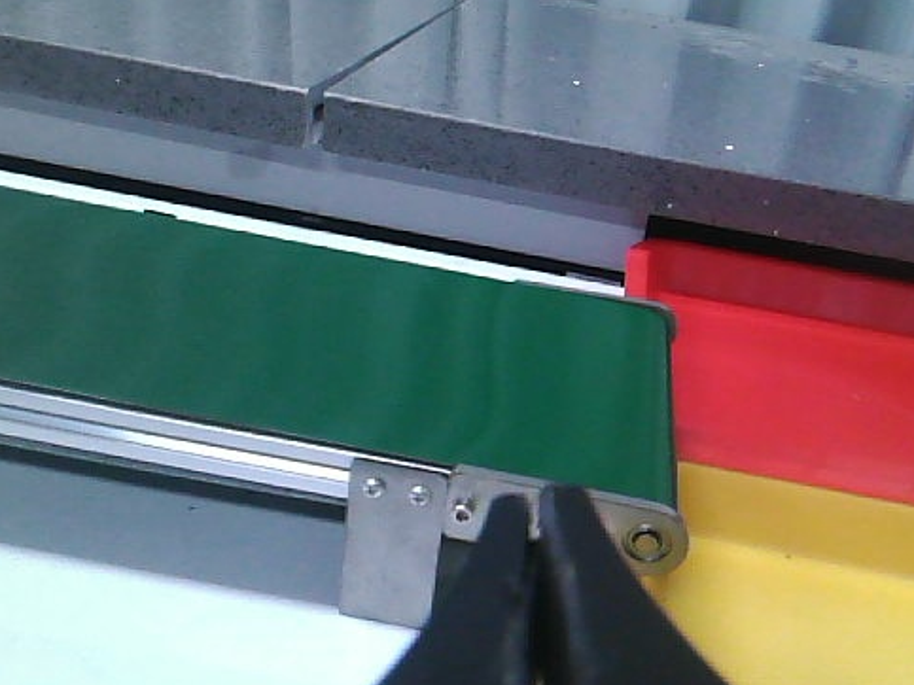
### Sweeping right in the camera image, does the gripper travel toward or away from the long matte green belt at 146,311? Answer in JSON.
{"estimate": "away from"}

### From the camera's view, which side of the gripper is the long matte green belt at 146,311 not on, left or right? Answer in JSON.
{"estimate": "right"}

